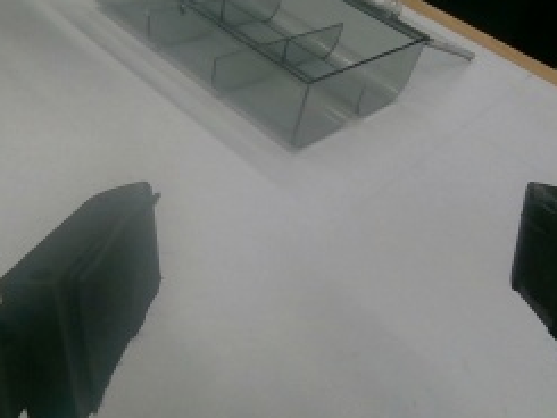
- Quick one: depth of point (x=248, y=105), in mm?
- 272 mm
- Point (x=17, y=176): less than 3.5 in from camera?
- No
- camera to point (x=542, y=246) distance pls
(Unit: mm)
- 87 mm
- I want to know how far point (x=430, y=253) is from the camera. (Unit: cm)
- 23.2 cm
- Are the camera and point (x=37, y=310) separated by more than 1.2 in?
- Yes
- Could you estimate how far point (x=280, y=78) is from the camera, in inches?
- 9.6 in
